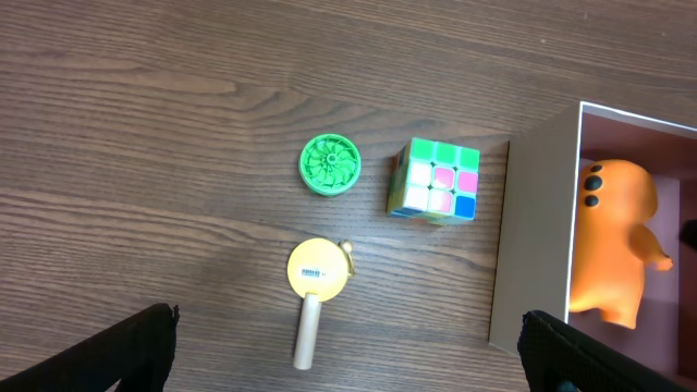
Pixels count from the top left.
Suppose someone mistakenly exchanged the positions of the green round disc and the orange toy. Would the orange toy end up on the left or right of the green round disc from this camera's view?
left
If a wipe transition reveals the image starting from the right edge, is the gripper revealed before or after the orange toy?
after
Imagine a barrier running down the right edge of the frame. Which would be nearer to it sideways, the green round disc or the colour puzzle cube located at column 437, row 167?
the colour puzzle cube
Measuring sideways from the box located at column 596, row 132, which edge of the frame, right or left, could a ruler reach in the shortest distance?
right
